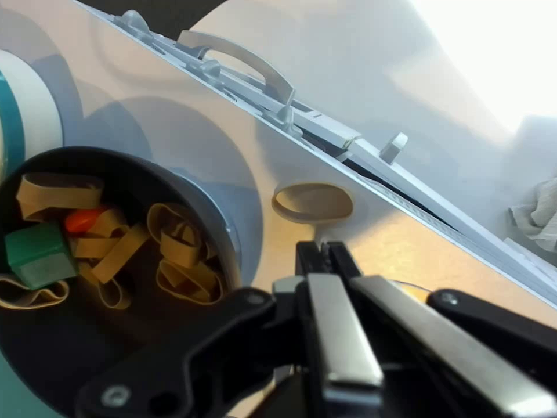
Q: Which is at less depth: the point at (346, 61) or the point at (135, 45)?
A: point at (135, 45)
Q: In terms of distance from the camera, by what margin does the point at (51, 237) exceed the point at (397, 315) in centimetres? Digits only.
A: 15.0
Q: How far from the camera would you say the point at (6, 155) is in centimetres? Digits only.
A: 24.6
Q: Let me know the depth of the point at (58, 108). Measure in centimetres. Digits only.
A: 31.4
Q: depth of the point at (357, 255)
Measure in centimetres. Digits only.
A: 28.4
